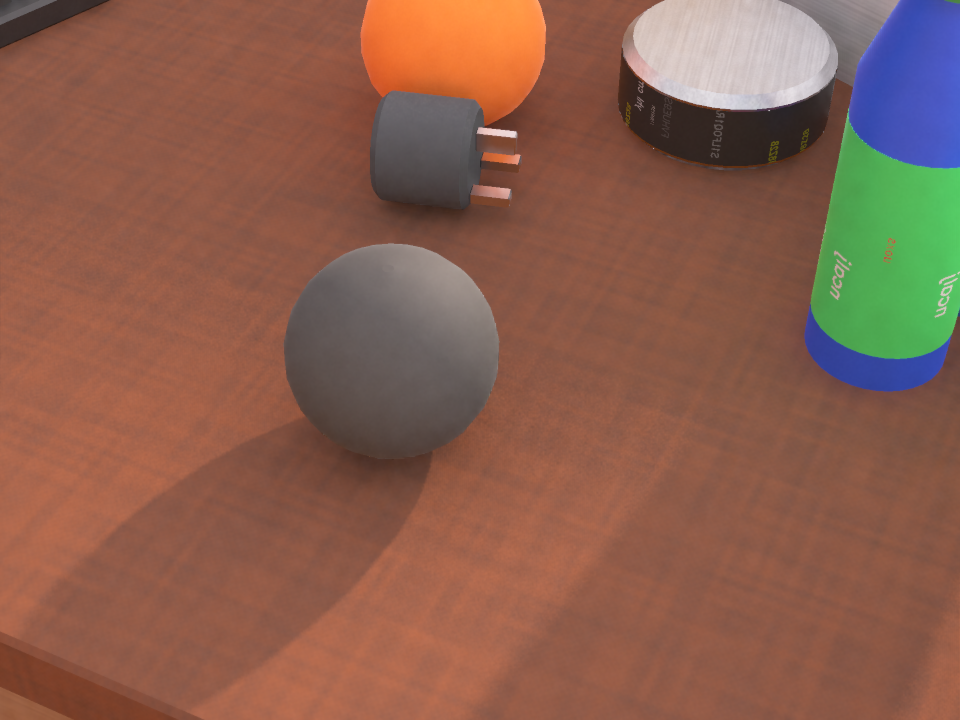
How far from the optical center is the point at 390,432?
460mm

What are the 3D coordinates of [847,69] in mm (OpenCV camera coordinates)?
(154, -121, 650)

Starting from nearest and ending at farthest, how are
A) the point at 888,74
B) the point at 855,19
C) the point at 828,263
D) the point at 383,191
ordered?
the point at 888,74 < the point at 828,263 < the point at 383,191 < the point at 855,19

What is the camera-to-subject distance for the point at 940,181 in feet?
1.508

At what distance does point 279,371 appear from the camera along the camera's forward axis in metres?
0.525

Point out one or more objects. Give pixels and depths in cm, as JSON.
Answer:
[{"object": "can", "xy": [726, 81], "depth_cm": 59.2}, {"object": "ball", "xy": [391, 351], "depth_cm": 45.0}]

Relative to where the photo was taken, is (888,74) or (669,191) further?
(669,191)

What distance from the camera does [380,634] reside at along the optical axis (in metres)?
0.445

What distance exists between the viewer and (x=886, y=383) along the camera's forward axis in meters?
0.517

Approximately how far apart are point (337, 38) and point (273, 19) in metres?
0.033

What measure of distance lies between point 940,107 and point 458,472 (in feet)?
0.595

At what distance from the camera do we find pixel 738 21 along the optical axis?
2.046ft

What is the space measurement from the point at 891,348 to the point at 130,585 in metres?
0.251

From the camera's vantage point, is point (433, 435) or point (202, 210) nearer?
point (433, 435)

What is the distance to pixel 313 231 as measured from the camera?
1.903 feet

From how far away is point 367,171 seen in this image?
1.993 ft

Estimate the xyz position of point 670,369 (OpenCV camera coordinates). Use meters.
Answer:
(0.064, 0.003, 0.526)

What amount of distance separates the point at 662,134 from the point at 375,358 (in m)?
0.205
